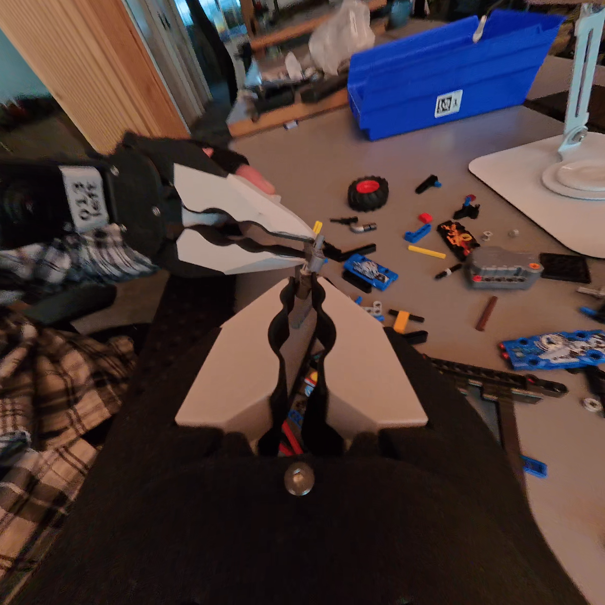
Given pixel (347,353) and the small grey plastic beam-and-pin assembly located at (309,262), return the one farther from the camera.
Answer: The small grey plastic beam-and-pin assembly located at (309,262).
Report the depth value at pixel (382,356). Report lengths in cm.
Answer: 8.2 cm.
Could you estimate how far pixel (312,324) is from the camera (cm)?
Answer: 25.6 cm.
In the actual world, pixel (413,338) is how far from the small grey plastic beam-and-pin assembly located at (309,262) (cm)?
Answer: 12.2 cm.
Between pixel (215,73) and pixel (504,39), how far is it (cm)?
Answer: 593.5 cm.
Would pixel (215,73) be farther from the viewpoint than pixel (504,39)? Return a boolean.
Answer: True
